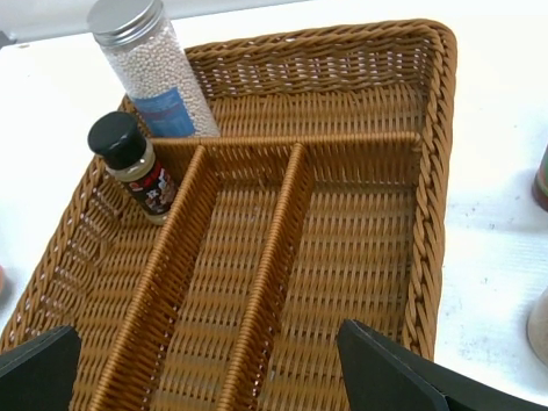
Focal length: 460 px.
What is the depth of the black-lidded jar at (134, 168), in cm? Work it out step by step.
Real size: about 3.4 cm
Opposite edges: (120, 180), (153, 153)
Apparent size = sqrt((153 - 120)^2 + (180 - 153)^2) = 43 px
Distance = focal length * real size / apparent size = 460 * 3.4 / 43 = 36.4 cm
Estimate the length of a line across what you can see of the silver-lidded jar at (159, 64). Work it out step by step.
Real size: about 5.4 cm
Opposite edges: (122, 82), (184, 54)
Apparent size = sqrt((184 - 122)^2 + (82 - 54)^2) = 68 px
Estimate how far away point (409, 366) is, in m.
0.100
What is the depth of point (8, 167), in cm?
56.6
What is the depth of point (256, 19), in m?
0.547
